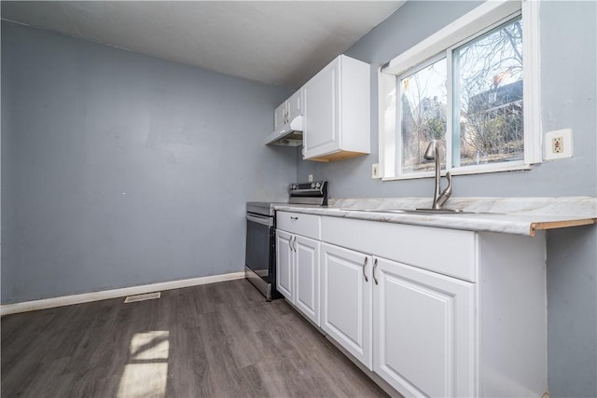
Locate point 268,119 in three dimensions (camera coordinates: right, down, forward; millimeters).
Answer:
(-378, -988, 3066)

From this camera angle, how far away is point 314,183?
2.55 m

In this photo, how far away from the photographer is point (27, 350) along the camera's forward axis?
154cm

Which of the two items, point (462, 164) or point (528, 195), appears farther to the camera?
point (462, 164)

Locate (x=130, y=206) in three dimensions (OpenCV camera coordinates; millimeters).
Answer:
(-1647, 73, 2408)

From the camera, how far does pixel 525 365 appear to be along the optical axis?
957mm

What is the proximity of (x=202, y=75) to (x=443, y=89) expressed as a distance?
7.85 ft

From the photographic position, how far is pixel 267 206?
2.31m

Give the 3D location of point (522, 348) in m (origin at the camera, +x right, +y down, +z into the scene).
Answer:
(0.86, 0.57, 0.94)

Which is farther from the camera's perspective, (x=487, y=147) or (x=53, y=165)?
(x=53, y=165)

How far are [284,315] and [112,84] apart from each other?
264cm

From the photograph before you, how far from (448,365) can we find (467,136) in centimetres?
123

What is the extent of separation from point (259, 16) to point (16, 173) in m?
2.36

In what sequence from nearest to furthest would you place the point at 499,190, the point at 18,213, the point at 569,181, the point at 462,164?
the point at 569,181 → the point at 499,190 → the point at 462,164 → the point at 18,213

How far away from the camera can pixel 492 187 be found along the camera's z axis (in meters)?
1.22

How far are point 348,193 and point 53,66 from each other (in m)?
2.83

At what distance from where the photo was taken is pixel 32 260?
2086 millimetres

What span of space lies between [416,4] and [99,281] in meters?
3.42

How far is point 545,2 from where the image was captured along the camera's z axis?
1056 millimetres

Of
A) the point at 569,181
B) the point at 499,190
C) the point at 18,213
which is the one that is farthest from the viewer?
the point at 18,213

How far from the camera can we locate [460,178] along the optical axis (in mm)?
1365

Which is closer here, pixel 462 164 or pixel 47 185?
pixel 462 164

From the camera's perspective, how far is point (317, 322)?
1.60 metres
